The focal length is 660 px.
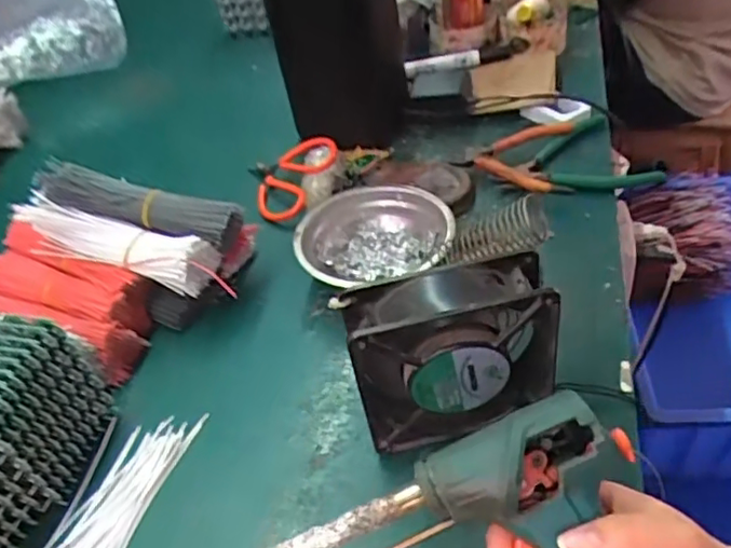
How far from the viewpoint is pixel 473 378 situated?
0.383 meters

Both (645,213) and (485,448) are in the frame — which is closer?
(485,448)

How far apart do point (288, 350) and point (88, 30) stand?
2.143ft

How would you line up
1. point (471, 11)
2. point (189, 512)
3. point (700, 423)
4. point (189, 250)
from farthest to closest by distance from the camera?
point (471, 11)
point (700, 423)
point (189, 250)
point (189, 512)

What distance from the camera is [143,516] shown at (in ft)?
1.389

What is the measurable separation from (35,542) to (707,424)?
697mm

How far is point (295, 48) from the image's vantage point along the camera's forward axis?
67.9 cm

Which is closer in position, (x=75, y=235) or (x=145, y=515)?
(x=145, y=515)

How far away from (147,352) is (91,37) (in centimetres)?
59.4

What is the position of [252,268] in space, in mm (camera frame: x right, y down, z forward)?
(-102, -5, 603)

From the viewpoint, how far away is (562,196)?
1.898 ft

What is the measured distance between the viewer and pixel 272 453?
1.445 feet

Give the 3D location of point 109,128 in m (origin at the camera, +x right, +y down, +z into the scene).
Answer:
(-0.363, -0.207, 0.968)

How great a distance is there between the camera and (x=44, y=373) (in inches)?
16.67

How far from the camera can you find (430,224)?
1.847 feet

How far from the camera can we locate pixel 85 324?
510 mm

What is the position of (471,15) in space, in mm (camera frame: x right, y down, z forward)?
(143, -348, 873)

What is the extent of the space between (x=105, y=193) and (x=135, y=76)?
1.633 ft

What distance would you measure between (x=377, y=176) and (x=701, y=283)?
68.6 cm

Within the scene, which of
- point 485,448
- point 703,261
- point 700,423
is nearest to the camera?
point 485,448

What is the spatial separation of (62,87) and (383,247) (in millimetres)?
632

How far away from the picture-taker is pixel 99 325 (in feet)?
1.658

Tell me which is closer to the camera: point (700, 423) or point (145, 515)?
point (145, 515)
